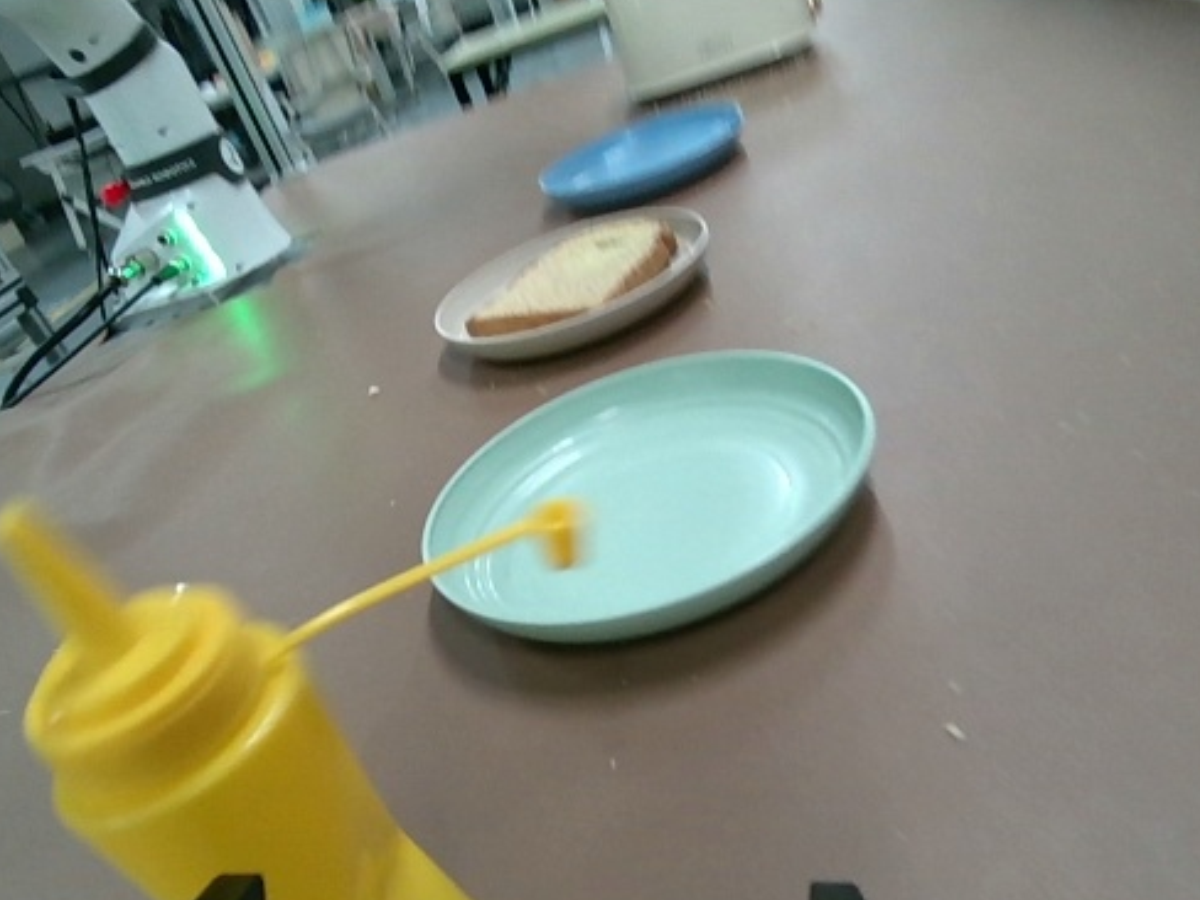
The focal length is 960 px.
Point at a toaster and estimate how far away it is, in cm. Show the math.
Position in the image: (692, 23)
Opposite edges: (613, 31), (812, 31)
Size in the image = 812 - 613 = 199 px
True size ≈ 23.3 cm
Distance from the camera = focal length * true size / size in the image = 960 * 23.3 / 199 = 112.4 cm
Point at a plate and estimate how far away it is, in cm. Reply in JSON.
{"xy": [539, 343], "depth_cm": 59.0}
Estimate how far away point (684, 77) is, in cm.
112.6
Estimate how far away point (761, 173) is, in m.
0.794
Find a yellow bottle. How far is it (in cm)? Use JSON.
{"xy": [195, 751], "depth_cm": 14.7}
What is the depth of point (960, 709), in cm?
28.7
